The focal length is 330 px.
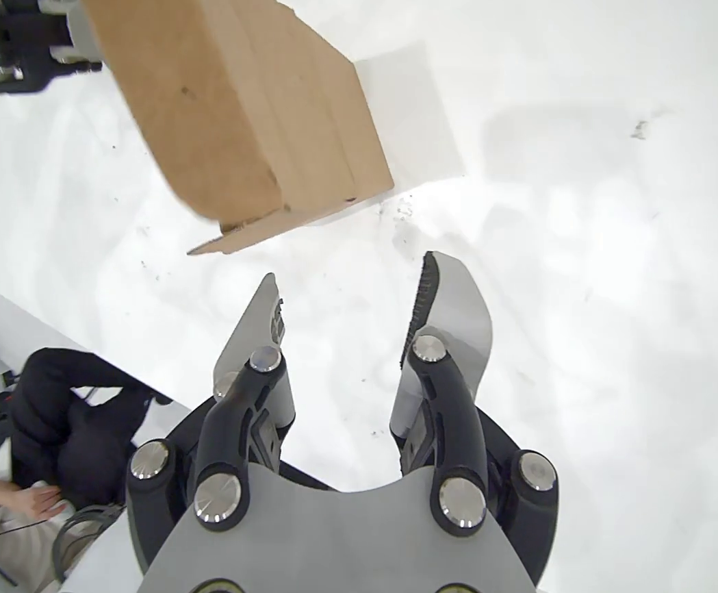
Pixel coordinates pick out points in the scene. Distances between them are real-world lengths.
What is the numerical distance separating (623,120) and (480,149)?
0.241ft

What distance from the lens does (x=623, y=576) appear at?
25.8 cm

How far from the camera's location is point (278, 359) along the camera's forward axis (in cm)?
9.0

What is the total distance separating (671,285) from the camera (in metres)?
0.18

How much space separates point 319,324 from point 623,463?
243 mm

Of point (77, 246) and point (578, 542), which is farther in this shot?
point (77, 246)

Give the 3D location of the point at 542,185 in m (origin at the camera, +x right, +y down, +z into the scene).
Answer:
(0.103, -0.063, 0.182)

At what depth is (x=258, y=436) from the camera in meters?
0.08

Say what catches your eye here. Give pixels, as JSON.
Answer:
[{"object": "carton", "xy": [222, 72]}]

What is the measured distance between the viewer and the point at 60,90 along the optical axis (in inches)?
10.79

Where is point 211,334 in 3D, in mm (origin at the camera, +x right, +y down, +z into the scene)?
(-148, 38, 320)

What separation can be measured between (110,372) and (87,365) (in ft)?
0.22

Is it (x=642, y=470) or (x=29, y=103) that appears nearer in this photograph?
(x=642, y=470)

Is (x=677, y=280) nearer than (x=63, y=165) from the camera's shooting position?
Yes

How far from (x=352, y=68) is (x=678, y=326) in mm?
246

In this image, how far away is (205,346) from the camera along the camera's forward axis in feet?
1.08

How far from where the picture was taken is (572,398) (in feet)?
0.73

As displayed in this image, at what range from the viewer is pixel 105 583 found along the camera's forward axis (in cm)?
32.1
